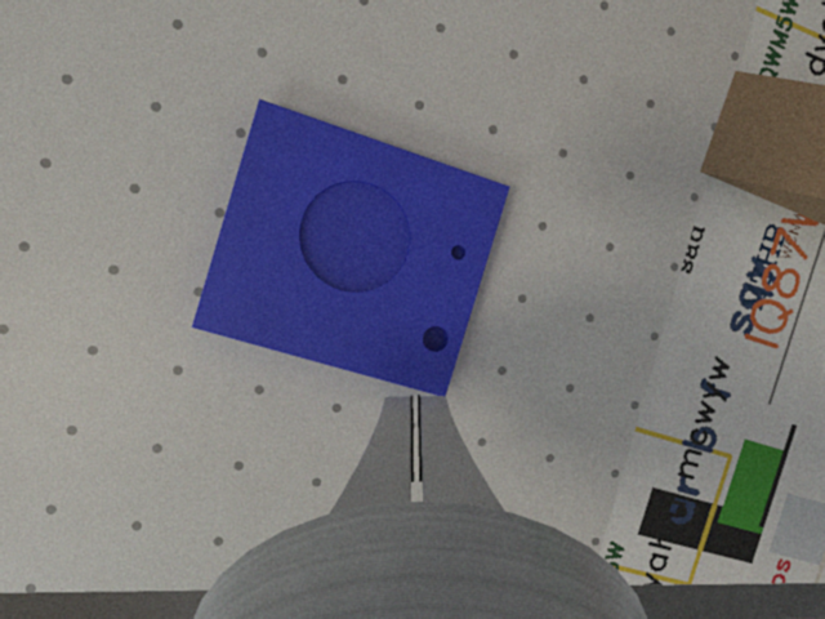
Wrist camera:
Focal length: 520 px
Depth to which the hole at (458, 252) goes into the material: 6mm
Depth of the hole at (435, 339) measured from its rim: 8mm
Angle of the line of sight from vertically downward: 9°
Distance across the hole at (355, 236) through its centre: 40mm
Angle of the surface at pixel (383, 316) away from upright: 90°
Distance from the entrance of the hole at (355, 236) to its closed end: 3mm
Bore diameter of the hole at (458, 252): 5mm
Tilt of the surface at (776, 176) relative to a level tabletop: 27°
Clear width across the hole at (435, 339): 10mm
